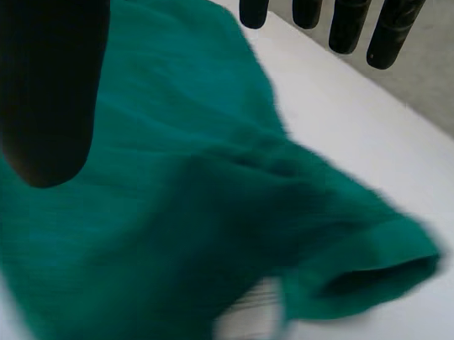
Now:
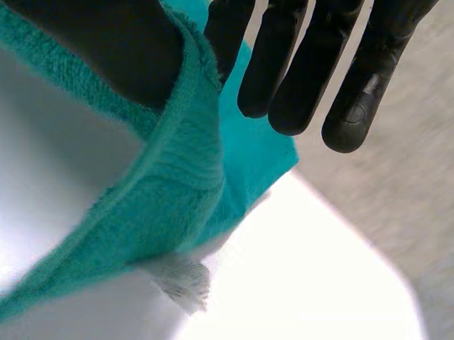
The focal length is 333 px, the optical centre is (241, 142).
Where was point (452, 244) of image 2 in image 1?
out of view
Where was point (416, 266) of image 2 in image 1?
out of view
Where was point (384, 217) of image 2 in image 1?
out of view
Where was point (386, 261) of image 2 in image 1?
out of view
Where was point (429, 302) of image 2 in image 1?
out of view
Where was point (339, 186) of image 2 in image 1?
out of view
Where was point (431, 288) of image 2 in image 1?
out of view
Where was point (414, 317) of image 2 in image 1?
out of view
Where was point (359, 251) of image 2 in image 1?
out of view
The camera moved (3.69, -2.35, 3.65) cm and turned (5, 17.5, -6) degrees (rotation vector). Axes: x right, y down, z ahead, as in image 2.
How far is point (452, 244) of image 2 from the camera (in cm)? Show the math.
In image 1: out of view, so can't triangulate
Estimated depth: about 62.4 cm
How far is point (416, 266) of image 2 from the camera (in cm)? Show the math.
In image 1: out of view, so can't triangulate
Estimated depth: about 65.4 cm
